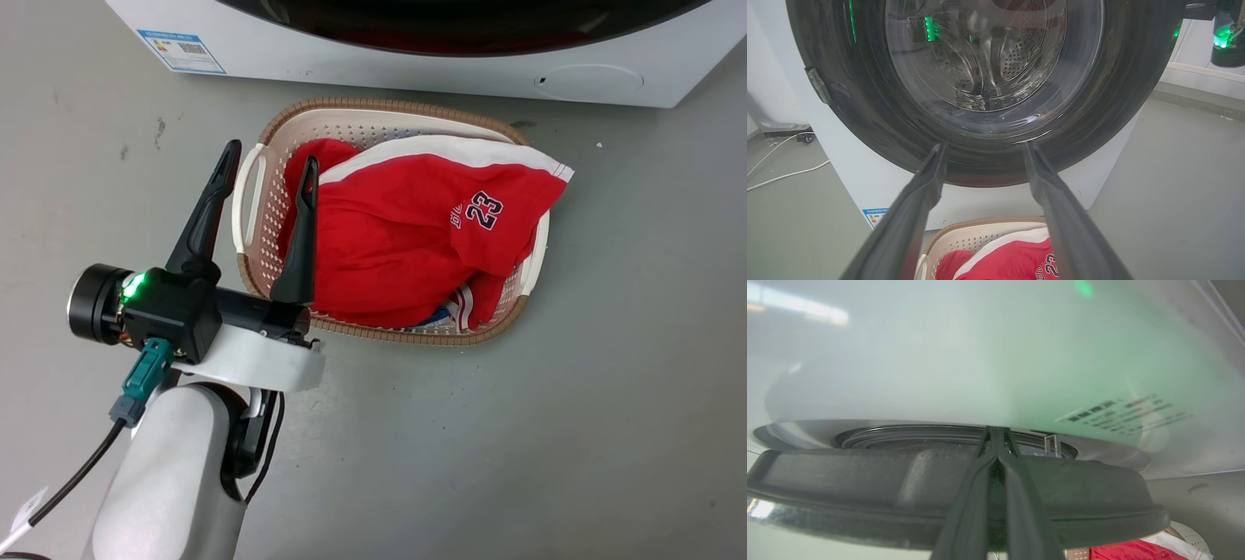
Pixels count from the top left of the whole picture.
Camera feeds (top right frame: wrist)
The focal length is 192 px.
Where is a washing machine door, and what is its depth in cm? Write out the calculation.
Location: (864, 116)
Edges: (817, 93), (1150, 93)
Apparent span = 1150 - 817 = 333 px
Actual span ≈ 47.6 cm
Depth = focal length × actual span / apparent span = 192 × 47.6 / 333 = 27.4 cm
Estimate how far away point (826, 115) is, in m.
0.289
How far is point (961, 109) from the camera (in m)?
0.353
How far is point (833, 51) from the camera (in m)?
0.223
